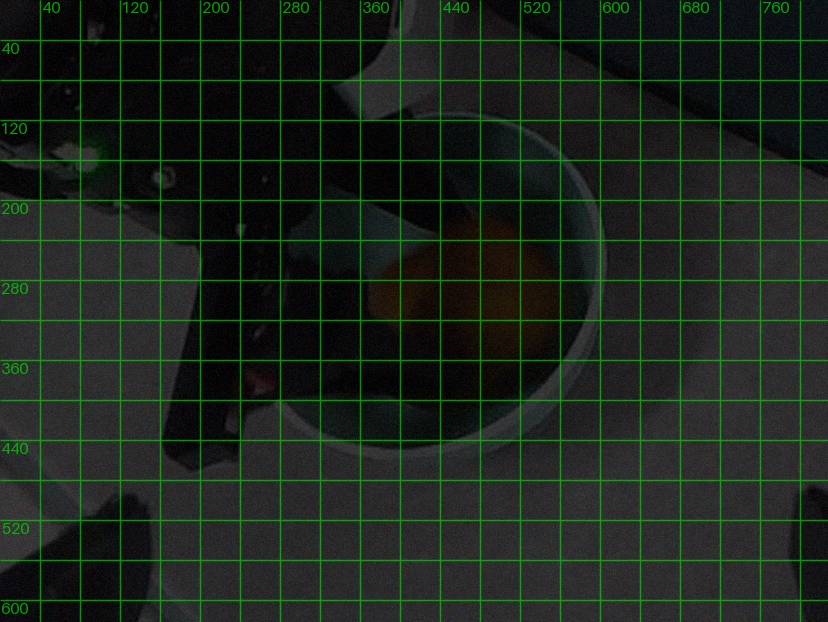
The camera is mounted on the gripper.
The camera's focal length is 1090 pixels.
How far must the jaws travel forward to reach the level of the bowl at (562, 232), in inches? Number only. 9.4
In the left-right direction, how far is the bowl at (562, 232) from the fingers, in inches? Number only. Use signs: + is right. +1.2
